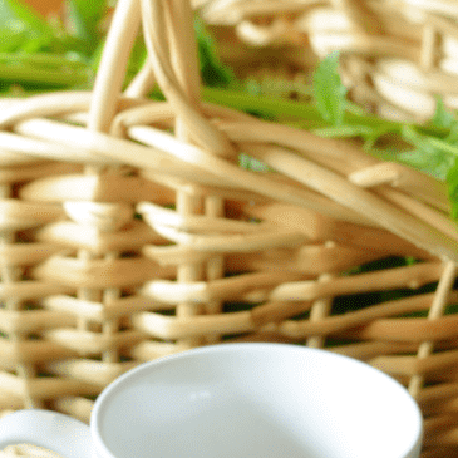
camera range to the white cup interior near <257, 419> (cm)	48
